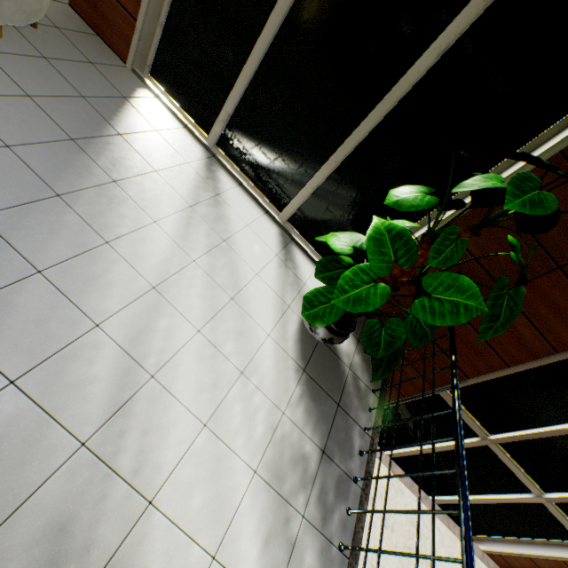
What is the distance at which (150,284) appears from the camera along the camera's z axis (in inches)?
90.0

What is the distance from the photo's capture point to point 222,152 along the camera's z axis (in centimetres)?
384

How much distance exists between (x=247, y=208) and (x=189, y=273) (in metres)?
1.42

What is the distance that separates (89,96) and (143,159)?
85 centimetres

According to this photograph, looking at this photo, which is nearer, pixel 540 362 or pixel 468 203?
pixel 468 203

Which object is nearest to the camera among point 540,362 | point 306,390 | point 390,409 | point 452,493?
point 306,390

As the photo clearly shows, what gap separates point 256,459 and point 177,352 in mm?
978

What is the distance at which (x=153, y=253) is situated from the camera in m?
2.45

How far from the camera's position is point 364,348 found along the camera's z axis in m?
2.33

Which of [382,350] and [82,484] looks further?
[382,350]

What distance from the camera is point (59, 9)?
3357 mm

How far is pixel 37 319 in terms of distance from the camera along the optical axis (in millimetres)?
1725

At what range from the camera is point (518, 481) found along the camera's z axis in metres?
4.59

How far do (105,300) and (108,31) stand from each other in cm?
362

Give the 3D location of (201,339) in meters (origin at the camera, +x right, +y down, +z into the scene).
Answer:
(-0.67, 0.45, 2.31)

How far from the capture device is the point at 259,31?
9.78 feet

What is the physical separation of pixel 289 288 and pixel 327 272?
0.81m

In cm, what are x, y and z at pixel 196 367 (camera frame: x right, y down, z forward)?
(-67, 64, 217)

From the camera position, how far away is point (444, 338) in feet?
12.1

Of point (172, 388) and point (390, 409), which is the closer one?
point (172, 388)

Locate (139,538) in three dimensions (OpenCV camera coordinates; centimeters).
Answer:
(-77, 135, 151)

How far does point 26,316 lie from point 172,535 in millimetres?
1529

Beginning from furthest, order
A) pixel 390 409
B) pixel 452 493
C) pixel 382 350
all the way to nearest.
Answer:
pixel 452 493 → pixel 390 409 → pixel 382 350
